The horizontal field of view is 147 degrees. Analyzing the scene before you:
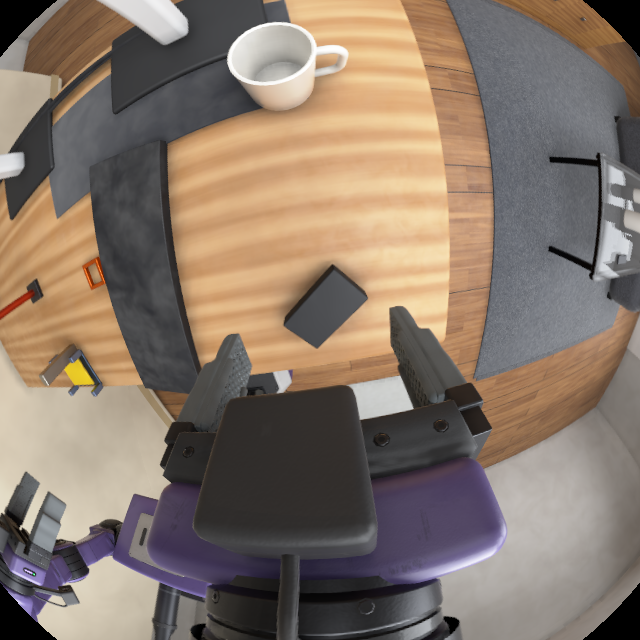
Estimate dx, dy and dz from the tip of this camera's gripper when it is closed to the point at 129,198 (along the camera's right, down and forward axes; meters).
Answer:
(-0.270, -0.186, 0.096)

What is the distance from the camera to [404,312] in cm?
13.8

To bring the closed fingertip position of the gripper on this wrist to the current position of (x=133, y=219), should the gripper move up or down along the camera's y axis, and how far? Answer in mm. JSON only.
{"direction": "up", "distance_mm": 157}

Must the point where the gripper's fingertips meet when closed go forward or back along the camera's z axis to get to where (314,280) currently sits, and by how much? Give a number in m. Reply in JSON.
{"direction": "forward", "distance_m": 0.194}

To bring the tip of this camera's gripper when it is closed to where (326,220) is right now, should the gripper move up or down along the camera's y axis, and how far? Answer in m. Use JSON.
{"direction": "up", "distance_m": 0.143}

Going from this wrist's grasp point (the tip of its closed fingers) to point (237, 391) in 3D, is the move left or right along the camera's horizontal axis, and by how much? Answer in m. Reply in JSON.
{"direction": "left", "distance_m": 0.045}

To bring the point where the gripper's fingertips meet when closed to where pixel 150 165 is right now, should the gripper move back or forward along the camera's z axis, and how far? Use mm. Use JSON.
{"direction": "forward", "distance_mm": 78}

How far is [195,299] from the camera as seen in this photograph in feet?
1.179

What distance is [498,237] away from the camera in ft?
3.339

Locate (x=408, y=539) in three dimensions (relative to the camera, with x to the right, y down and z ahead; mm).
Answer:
(19, 46, 36)

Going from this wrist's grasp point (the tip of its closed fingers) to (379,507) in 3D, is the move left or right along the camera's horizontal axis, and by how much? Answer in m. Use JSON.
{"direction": "right", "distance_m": 0.016}

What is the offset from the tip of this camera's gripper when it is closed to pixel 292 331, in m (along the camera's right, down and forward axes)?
(-0.037, 0.005, 0.201)

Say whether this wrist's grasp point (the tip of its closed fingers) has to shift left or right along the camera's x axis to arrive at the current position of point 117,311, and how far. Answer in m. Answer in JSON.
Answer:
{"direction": "left", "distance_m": 0.354}

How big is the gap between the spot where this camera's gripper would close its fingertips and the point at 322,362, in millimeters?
272

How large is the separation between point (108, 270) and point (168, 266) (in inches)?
5.15

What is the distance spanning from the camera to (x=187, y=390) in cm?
42.4

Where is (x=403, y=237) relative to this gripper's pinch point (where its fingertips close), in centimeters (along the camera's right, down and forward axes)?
(11.9, -12.7, 16.5)

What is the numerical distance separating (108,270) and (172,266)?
13.3cm

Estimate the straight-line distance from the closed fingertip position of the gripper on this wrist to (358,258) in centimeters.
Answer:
21.2

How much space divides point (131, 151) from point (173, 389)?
0.426 m
